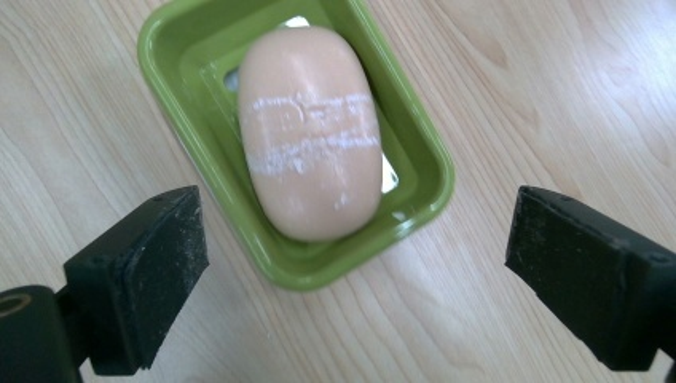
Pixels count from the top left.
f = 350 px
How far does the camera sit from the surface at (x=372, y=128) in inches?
5.2 inches
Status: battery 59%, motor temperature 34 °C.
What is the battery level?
The battery is at 59%.
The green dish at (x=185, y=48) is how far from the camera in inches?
5.9 inches
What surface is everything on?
It is a light wood-grain surface.
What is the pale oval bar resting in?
Dish
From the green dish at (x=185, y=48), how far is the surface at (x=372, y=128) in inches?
3.5 inches
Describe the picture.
A beige oval bar that looks like soap sits in a green dish on a light wood-grain surface, with two black gripper fingers at the sides.
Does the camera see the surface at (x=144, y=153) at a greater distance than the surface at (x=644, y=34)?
no
